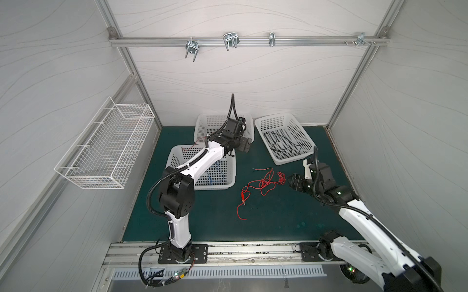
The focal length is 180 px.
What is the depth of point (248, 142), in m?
0.831
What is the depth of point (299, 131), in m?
1.110
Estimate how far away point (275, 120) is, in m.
1.193
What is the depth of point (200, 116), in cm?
116.8
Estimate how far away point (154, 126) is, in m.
1.229
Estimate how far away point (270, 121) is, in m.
1.180
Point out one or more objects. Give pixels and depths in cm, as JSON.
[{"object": "black cable", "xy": [282, 143], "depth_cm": 114.3}, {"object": "white basket", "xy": [283, 139], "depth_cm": 117.1}]
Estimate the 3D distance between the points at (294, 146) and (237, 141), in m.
0.509
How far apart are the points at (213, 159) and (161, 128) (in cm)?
81.2
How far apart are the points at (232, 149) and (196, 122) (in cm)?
51.1
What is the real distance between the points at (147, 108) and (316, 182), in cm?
73.6
